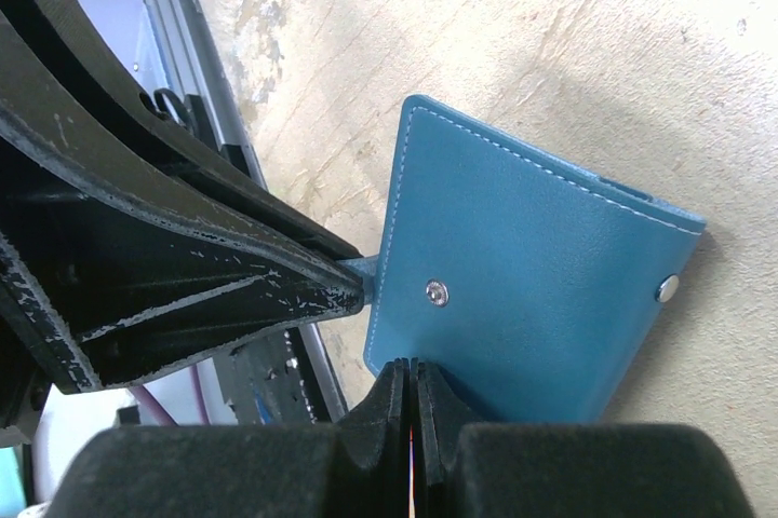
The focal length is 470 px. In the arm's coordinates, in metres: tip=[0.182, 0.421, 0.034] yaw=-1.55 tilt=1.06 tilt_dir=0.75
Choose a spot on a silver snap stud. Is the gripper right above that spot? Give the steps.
Silver snap stud: at (438, 291)
Spot straight below the gripper: (472, 364)
Gap right in the picture ~ 0.012 m (measured in the arm's xy plane; from this camera angle, the point appears left of the landing spot)
Gap up in the picture ~ 0.028 m
Picture right, in the arm's axes = (cos(yaw), sin(yaw)) = (cos(-1.55), sin(-1.55)) = (0.021, -1.000)
Picture up, in the arm's axes = (-sin(yaw), cos(yaw)) = (1.000, 0.021)
Move = gap right * picture right + gap up * picture up = 0.012 * (0.021, -1.000) + 0.028 * (1.000, 0.021) = (0.028, -0.011) m
Target = tip + move = (0.182, 0.421) + (0.028, -0.011) = (0.210, 0.410) m
Distance to move = sqrt(0.028**2 + (-0.011)**2) = 0.030 m
Lined up (within 0.02 m)? 0.030 >= 0.02, so no
